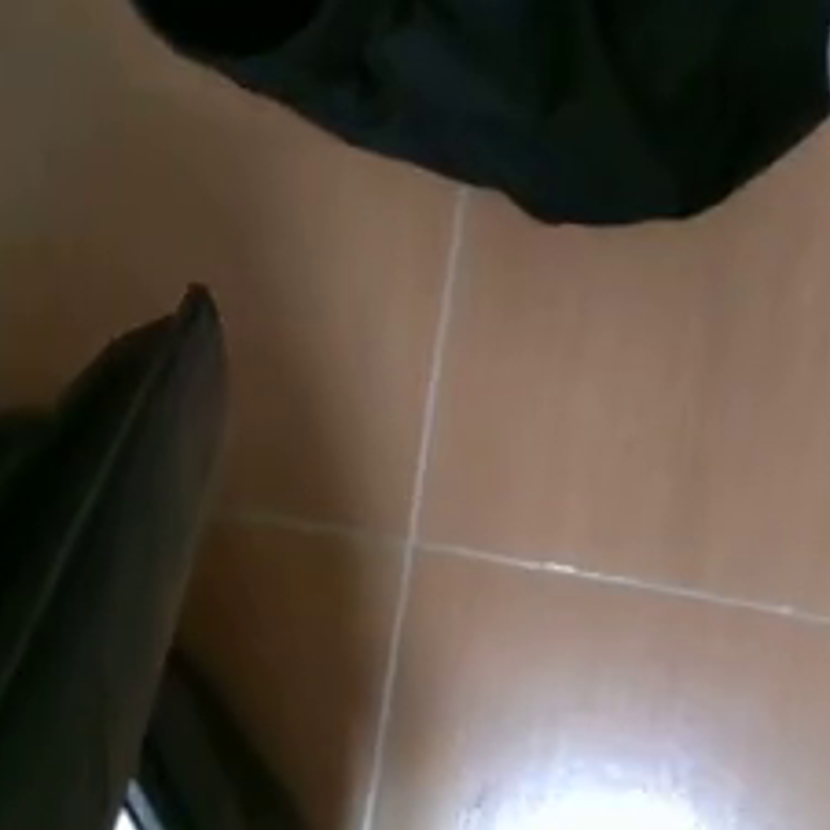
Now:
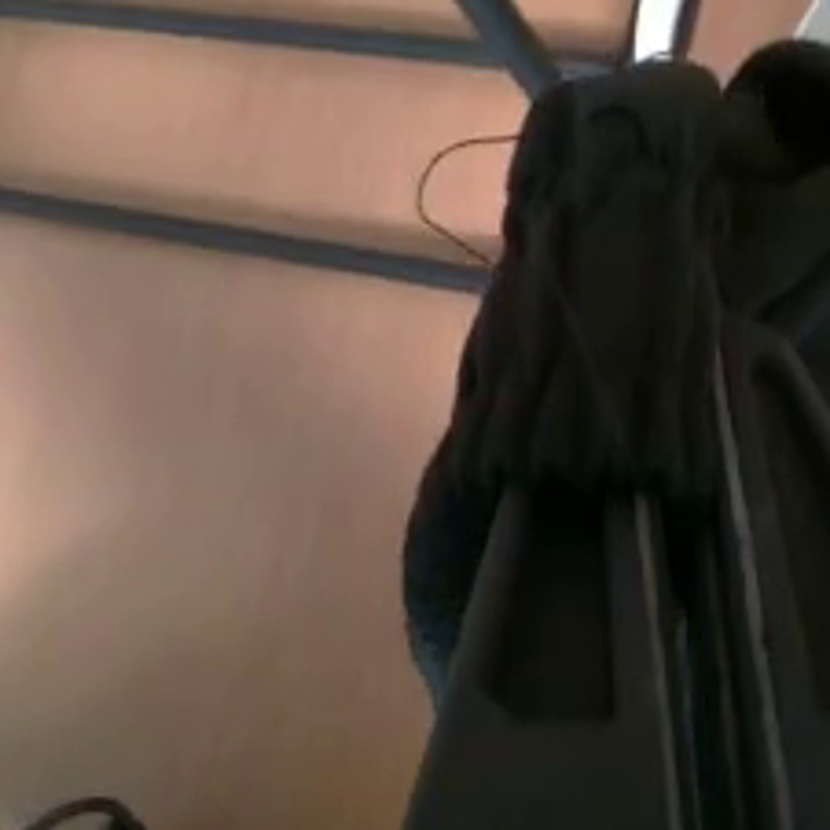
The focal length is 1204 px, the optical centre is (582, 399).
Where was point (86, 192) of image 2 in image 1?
out of view
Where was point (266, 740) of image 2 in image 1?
out of view
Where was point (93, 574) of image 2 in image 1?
out of view
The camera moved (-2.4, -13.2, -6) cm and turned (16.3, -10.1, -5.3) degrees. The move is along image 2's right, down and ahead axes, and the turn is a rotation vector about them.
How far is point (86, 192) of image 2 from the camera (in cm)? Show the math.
Match in image 1: out of view, so can't triangulate
Depth by eye: about 95.2 cm
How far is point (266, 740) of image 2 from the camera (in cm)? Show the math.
Match in image 1: out of view, so can't triangulate
Depth by eye: about 82.2 cm
